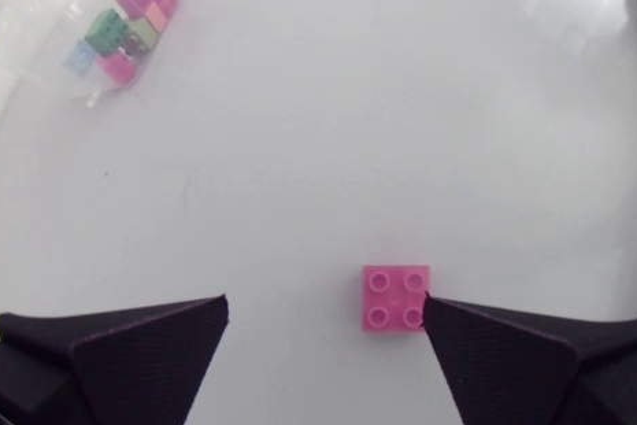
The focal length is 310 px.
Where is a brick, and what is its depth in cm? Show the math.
Location: (395, 298)
Edge pixels: (394, 266), (394, 331)
Size in the image = 331 − 266 = 65 px
Physical size ≈ 3.0 cm
Distance from the camera = focal length × physical size / size in the image = 310 × 3.0 / 65 = 14.3 cm
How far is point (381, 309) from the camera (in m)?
0.135
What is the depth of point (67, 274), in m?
0.199
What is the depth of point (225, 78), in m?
0.201
